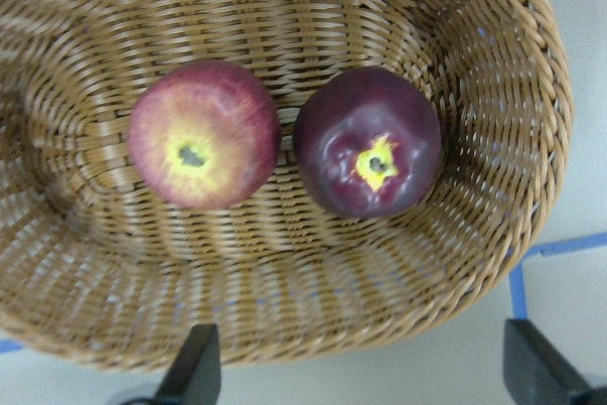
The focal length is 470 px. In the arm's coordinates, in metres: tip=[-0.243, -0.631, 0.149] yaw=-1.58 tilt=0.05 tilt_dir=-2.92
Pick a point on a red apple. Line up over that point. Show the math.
Red apple: at (204, 127)
Spot straight below the gripper: (340, 218)
Error right in the image ~ -0.065 m
Error up in the image ~ 0.065 m
Image right, in the arm's axes = (cos(yaw), sin(yaw)) = (cos(-1.58), sin(-1.58)) = (-0.009, -1.000)
Image up, in the arm's axes = (-sin(yaw), cos(yaw)) = (1.000, -0.009)
Move = error right * image right + error up * image up = -0.065 * (-0.009, -1.000) + 0.065 * (1.000, -0.009) = (0.066, 0.064) m
Goal = tip + move = (-0.243, -0.631) + (0.066, 0.064) = (-0.177, -0.567) m
Length of the move = sqrt(0.066**2 + 0.064**2) = 0.092 m
Already lined up (within 0.02 m)? 0.092 >= 0.02, so no
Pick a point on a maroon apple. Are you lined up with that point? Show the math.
Maroon apple: at (367, 130)
Spot straight below the gripper: (340, 218)
Error right in the image ~ 0.009 m
Error up in the image ~ 0.063 m
Image right, in the arm's axes = (cos(yaw), sin(yaw)) = (cos(-1.58), sin(-1.58)) = (-0.009, -1.000)
Image up, in the arm's axes = (-sin(yaw), cos(yaw)) = (1.000, -0.009)
Move = error right * image right + error up * image up = 0.009 * (-0.009, -1.000) + 0.063 * (1.000, -0.009) = (0.063, -0.010) m
Goal = tip + move = (-0.243, -0.631) + (0.063, -0.010) = (-0.180, -0.641) m
Length of the move = sqrt(0.063**2 + (-0.010)**2) = 0.064 m
Lined up (within 0.02 m)? 0.064 >= 0.02, so no
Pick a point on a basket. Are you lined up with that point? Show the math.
Basket: at (111, 271)
Spot straight below the gripper: (340, 218)
Error right in the image ~ -0.146 m
Error up in the image ~ -0.030 m
Image right, in the arm's axes = (cos(yaw), sin(yaw)) = (cos(-1.58), sin(-1.58)) = (-0.009, -1.000)
Image up, in the arm's axes = (-sin(yaw), cos(yaw)) = (1.000, -0.009)
Move = error right * image right + error up * image up = -0.146 * (-0.009, -1.000) + (-0.030) * (1.000, -0.009) = (-0.029, 0.146) m
Goal = tip + move = (-0.243, -0.631) + (-0.029, 0.146) = (-0.272, -0.485) m
Length of the move = sqrt((-0.029)**2 + 0.146**2) = 0.149 m
Lined up (within 0.02 m)? 0.149 >= 0.02, so no
